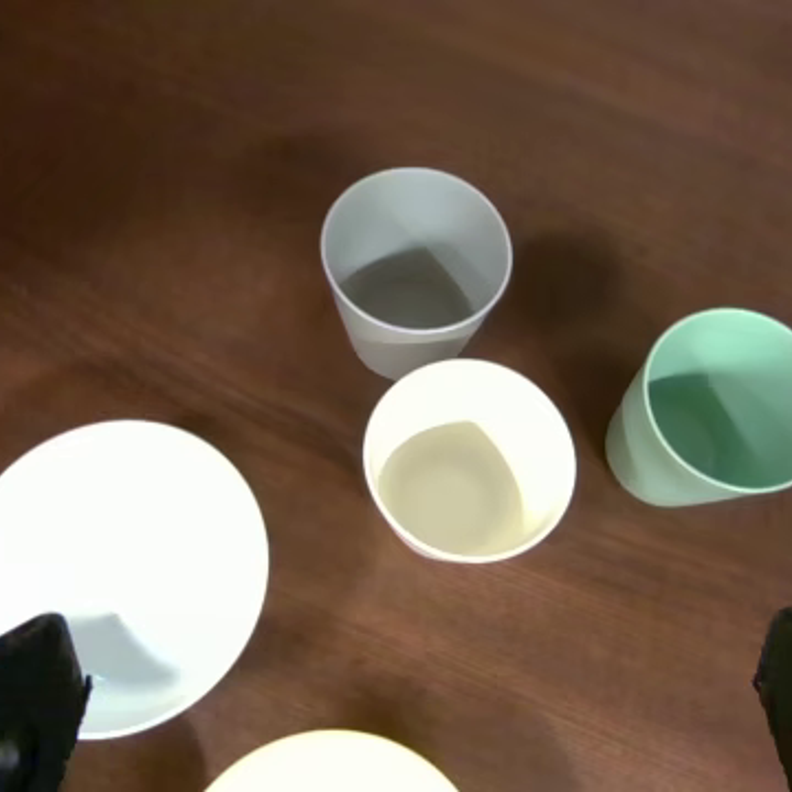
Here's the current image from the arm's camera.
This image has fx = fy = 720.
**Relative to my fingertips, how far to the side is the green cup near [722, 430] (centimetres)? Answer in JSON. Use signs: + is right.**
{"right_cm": 14.3}

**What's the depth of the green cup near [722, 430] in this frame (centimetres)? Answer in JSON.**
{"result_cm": 34.6}

